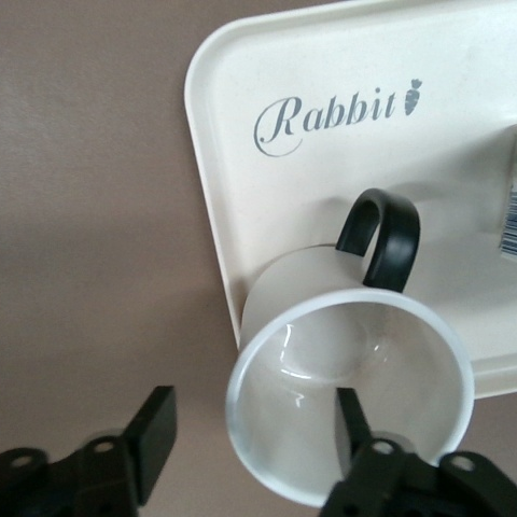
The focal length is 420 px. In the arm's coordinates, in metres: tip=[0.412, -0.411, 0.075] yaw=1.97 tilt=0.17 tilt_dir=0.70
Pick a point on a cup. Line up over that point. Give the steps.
Cup: at (296, 404)
Going straight down, the gripper lands at: (254, 415)
Offset right in the picture ≈ 0.022 m
Offset up in the picture ≈ -0.030 m (as if seen from straight overhead; perspective puts the point's pixel above the landing spot)
Picture right, in the arm's axes = (cos(yaw), sin(yaw)) = (cos(1.97), sin(1.97)) = (-0.389, 0.921)
Picture up, in the arm's axes = (-sin(yaw), cos(yaw)) = (-0.921, -0.389)
Move = offset right × picture right + offset up × picture up = 0.022 × (-0.389, 0.921) + (-0.030) × (-0.921, -0.389) = (0.019, 0.032) m
Target = tip + move = (0.412, -0.411) + (0.019, 0.032) = (0.431, -0.379) m
Distance to move = √(0.019² + 0.032²) = 0.037 m
Lined up before the move (within 0.02 m)? 0.037 ≥ 0.02, so no
